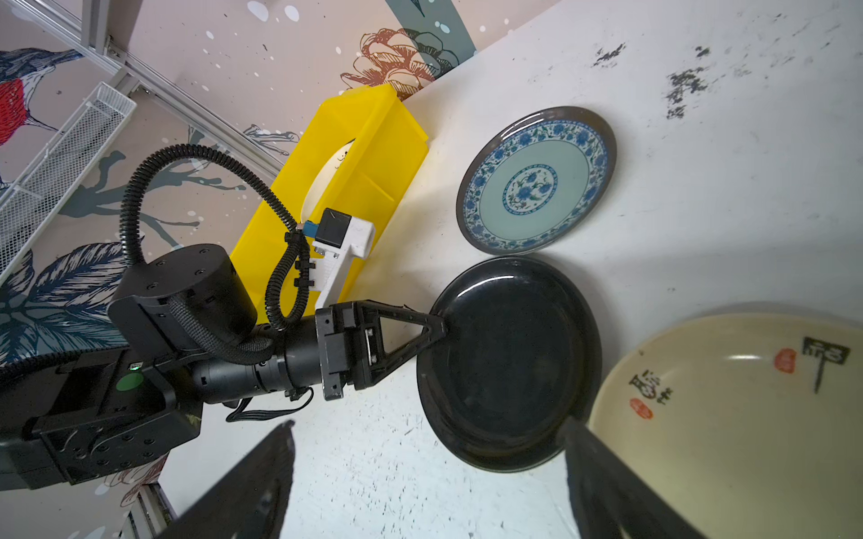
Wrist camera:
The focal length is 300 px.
* **the cream plate at pixel x=729, y=419 approach depth from the jaw tips:** 1.8 inches
* **the cream plate at pixel x=729, y=419 horizontal offset from tool tip:** 6.1 inches right
